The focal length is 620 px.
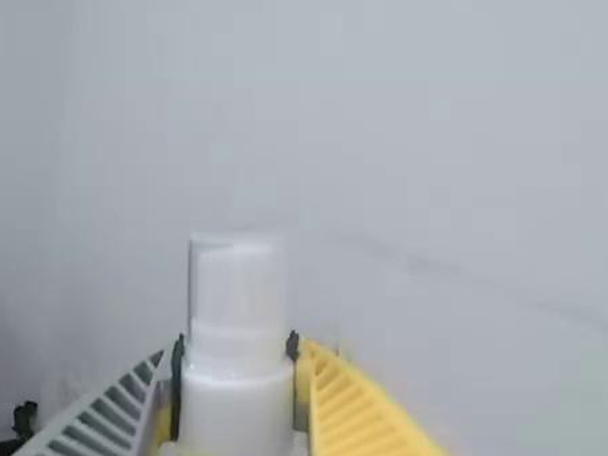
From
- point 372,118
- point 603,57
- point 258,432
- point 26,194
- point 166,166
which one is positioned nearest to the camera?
point 258,432

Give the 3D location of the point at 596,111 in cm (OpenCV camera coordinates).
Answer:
(29.9, -11.9, 66.1)

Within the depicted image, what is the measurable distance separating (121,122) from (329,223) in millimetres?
754

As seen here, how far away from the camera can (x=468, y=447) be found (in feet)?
2.528

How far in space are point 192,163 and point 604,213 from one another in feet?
2.617

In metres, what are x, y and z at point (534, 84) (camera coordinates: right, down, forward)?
(0.254, -0.158, 0.709)

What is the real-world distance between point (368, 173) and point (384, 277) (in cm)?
15.1

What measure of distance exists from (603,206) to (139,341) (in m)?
1.051

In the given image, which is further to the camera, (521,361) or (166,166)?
(166,166)

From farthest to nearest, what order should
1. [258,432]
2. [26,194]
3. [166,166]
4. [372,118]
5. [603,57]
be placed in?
1. [26,194]
2. [166,166]
3. [372,118]
4. [603,57]
5. [258,432]

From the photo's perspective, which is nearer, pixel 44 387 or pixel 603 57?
pixel 603 57

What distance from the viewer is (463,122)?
2.551ft

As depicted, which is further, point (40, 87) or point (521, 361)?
point (40, 87)

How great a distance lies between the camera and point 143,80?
1397 mm

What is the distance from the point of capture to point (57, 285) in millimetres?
1771

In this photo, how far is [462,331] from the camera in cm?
78.1

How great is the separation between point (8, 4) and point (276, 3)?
1055mm

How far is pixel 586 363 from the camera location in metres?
0.671

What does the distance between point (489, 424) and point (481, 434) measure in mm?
19

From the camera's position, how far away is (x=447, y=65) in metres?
0.791

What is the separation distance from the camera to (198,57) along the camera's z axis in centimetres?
121.8

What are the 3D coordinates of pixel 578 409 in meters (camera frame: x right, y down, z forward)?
(0.292, 0.193, 0.677)

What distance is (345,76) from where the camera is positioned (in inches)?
36.17
